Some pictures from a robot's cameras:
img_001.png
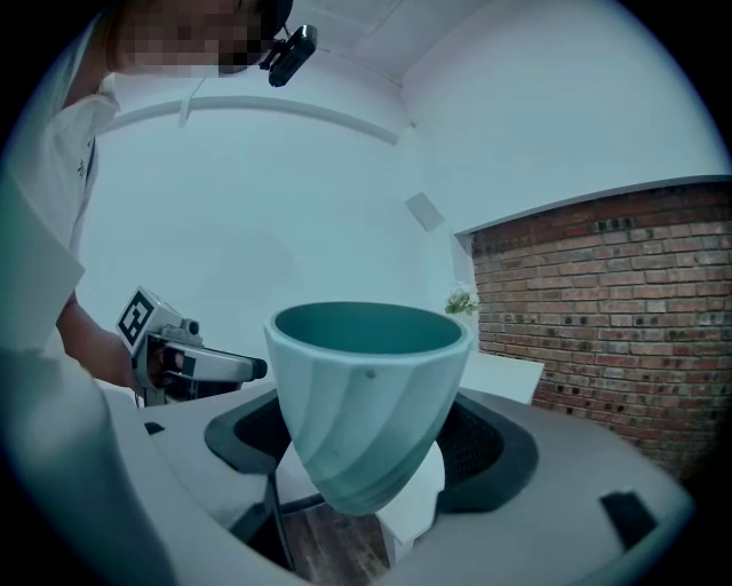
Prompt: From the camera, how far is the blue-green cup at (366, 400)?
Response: Approx. 51 mm.

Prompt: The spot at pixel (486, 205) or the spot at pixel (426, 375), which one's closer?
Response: The spot at pixel (426, 375).

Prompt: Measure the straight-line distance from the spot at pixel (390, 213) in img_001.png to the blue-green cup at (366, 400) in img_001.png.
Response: Approx. 960 mm.

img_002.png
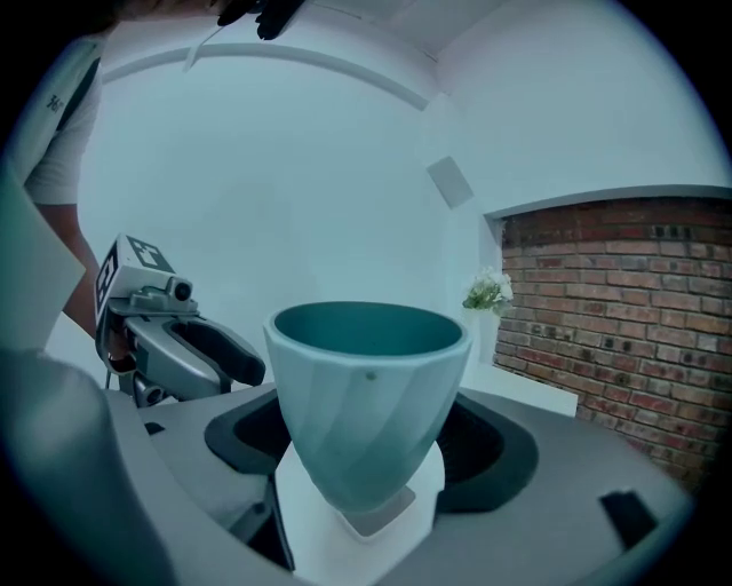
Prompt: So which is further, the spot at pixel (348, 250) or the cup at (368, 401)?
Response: The spot at pixel (348, 250).

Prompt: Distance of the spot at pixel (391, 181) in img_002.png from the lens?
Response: Approx. 613 mm.

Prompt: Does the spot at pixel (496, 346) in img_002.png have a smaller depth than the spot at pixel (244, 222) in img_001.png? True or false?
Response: False.

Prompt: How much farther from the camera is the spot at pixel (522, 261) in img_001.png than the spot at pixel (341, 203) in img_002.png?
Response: 159 mm.

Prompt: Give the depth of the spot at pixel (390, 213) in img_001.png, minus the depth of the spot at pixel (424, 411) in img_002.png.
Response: 820 mm.

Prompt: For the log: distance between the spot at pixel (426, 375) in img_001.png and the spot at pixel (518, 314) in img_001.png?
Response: Approx. 1031 mm.

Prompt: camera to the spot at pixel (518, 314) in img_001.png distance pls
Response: Approx. 728 mm.

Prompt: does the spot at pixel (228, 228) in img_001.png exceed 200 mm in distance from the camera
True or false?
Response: True.

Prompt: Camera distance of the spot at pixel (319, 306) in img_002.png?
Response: Approx. 102 mm.

